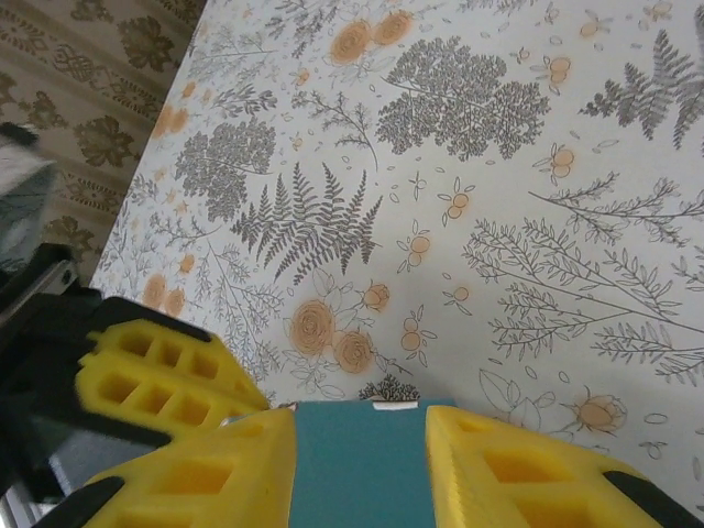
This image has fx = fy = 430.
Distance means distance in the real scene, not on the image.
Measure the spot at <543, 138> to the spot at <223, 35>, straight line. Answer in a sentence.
Measured point to point, the spot at <543, 138> and the spot at <223, 35> are 399 millimeters apart.
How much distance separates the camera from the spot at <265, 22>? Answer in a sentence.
The z-distance from the camera to the spot at <265, 22> is 442 millimeters.
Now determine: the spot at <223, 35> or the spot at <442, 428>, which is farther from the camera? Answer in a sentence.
In terms of distance to the camera, between the spot at <223, 35> and the spot at <442, 428> the larger belongs to the spot at <223, 35>.
